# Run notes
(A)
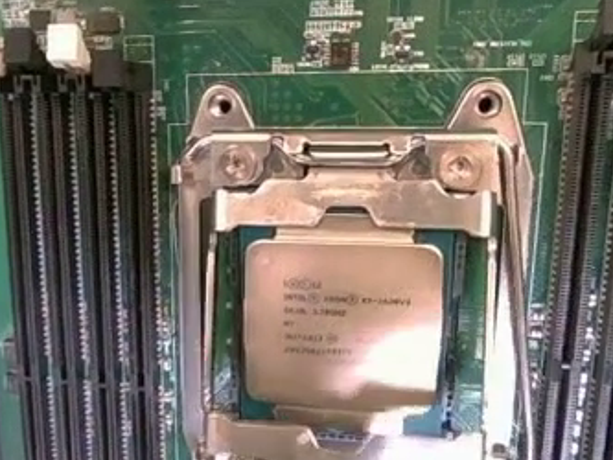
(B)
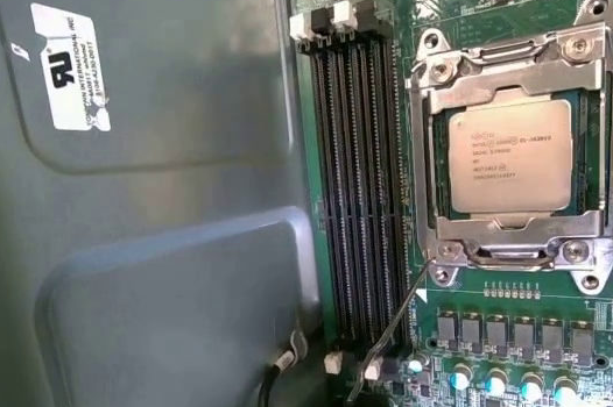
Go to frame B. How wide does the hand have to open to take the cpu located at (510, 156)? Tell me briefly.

Just about 1.7 inches.

